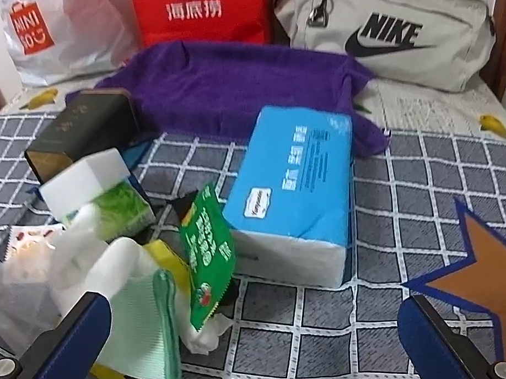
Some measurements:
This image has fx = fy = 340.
Operator: Of the pale green cloth located at (141,347) and the thin green packet located at (205,235), which lies nearer to the camera?
Robot: the pale green cloth
Operator: How broad is the blue tissue pack located at (285,210)? A rough figure will do.
Robot: 0.08 meters
Operator: What is the distance between the camera and the blue tissue pack located at (285,210)? A rough figure will do.
Robot: 0.23 meters
